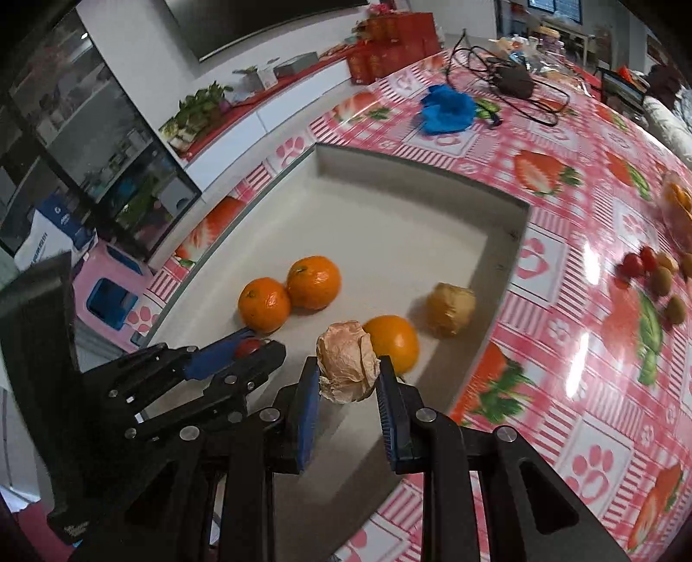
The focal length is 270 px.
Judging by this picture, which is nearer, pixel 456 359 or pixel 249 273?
pixel 456 359

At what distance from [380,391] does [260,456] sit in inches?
2.13

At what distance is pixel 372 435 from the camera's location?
141 mm

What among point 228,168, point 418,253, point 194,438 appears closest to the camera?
point 194,438

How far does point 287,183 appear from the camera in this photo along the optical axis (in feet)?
0.770

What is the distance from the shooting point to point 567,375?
125 millimetres

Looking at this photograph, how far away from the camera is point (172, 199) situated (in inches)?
44.81

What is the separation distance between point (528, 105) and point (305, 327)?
1.510 ft

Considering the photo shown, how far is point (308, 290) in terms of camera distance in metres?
0.167

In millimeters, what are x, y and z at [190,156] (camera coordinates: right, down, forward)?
(-831, -731, 1081)

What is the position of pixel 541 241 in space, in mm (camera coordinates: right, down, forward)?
(155, -44, 171)

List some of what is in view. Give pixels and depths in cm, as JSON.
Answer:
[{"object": "papery husked berry", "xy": [346, 368], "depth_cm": 11.0}, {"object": "husked golden berry", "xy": [450, 308], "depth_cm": 14.2}]

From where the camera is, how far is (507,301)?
16.0cm

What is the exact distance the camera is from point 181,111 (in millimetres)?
1025

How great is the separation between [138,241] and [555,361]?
1.598m

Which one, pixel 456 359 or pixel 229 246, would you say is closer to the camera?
pixel 456 359

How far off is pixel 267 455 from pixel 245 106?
1763 mm

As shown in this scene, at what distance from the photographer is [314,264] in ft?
0.549
